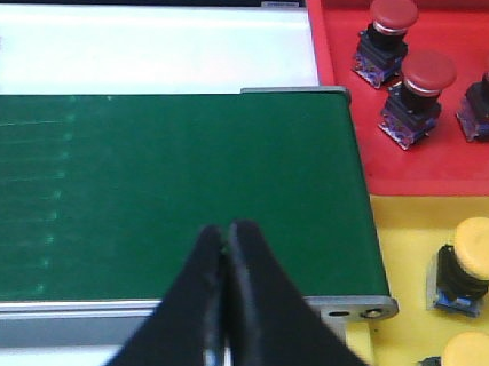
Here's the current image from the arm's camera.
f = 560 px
Is the red button at pixel (430,72) further left than the gripper is?
(1) Yes (2) No
2

My fingers vs the red-capped button at pixel (394,12): how far apart, left to right?
(1) left: 128 millimetres (2) right: 128 millimetres
2

How far forward must the end effector still travel before its fingertips draw level with the red button at pixel (430,72)?
(1) 148 millimetres (2) 75 millimetres (3) 291 millimetres
3

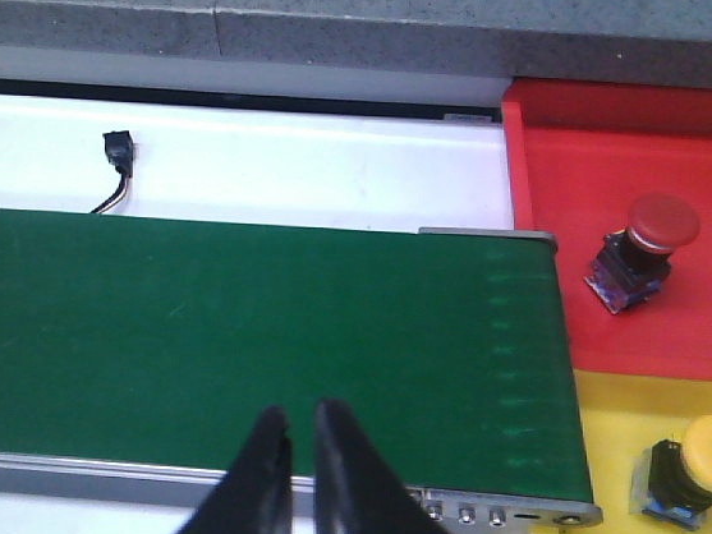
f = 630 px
Is the red button at pixel (665,224) further left than the gripper is?
(1) No (2) Yes
1

My fingers vs the yellow button at pixel (696,447): how far apart, left to right?
(1) left: 176 millimetres (2) right: 176 millimetres
2

How far forward must the end effector still travel before its fingertips draw level with the green conveyor belt?
(1) 203 millimetres (2) 143 millimetres (3) 287 millimetres (4) 406 millimetres
1

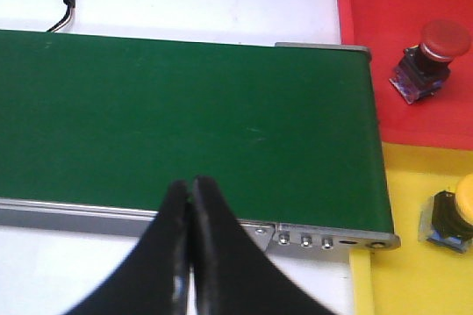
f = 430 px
Is the yellow button at pixel (464,190) further left than the gripper is?
(1) Yes (2) No
2

My fingers vs the red button at pixel (447,39): how far apart, left to right?
(1) right: 202 millimetres (2) left: 202 millimetres
1

How far forward must the end effector still travel before its fingertips draw level with the yellow tray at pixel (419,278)?
(1) 253 millimetres (2) 160 millimetres
2

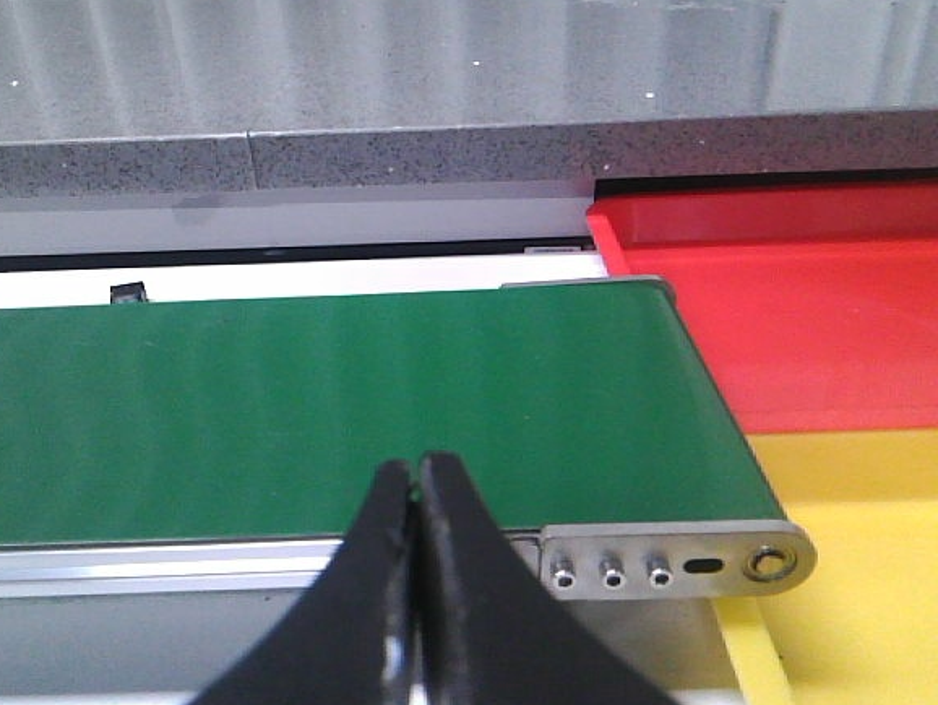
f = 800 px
Is the red tray at pixel (805,286) further left than the gripper is?
(1) Yes (2) No
2

My fingers vs the yellow tray at pixel (846,640): how far apart, left to right?
(1) right: 144 millimetres (2) left: 144 millimetres
1

How far forward must the end effector still travel before its fingertips draw level with the red tray at pixel (805,286)?
(1) 362 millimetres (2) 195 millimetres
1

